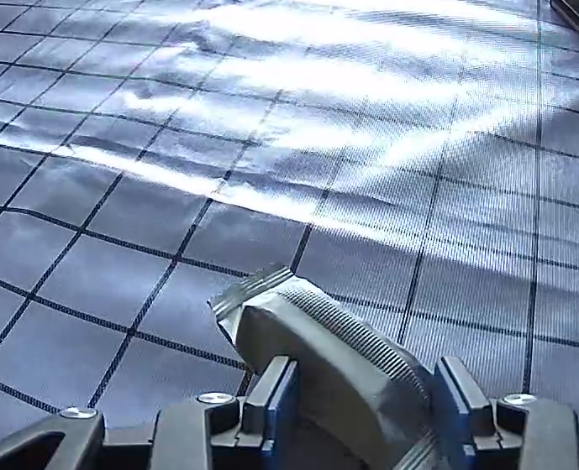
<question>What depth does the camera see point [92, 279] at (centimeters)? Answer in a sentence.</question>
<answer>Measured from the camera, point [92, 279] is 19.3 cm away.</answer>
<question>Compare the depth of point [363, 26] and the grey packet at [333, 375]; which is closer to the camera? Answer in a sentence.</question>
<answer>Checking point [363, 26] against the grey packet at [333, 375], the one with less depth is the grey packet at [333, 375].</answer>
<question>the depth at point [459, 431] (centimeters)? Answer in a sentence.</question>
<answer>In this image, the depth of point [459, 431] is roughly 9.3 cm.</answer>
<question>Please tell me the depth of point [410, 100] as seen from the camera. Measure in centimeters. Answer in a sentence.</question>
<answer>Relative to the camera, point [410, 100] sits at a depth of 26.7 cm.</answer>
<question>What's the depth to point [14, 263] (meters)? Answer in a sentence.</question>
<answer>The distance between the lens and point [14, 263] is 0.198 m.</answer>
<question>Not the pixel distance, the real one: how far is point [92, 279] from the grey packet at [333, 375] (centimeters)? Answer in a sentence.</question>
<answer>The distance of point [92, 279] from the grey packet at [333, 375] is about 9.9 cm.</answer>
